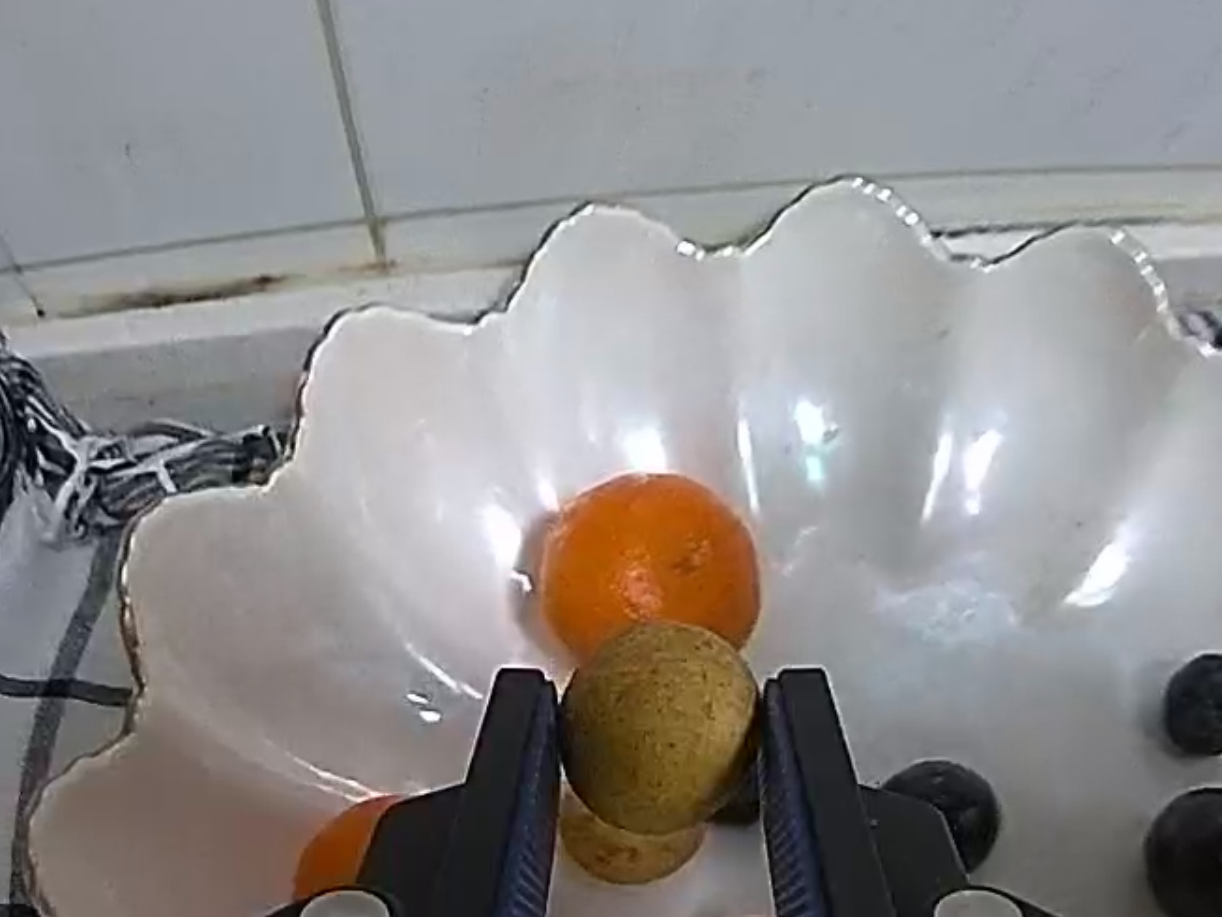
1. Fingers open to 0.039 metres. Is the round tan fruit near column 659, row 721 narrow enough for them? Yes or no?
yes
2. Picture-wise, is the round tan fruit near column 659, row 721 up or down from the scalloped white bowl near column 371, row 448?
down
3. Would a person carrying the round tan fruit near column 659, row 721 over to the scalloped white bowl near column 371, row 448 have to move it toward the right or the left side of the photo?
left
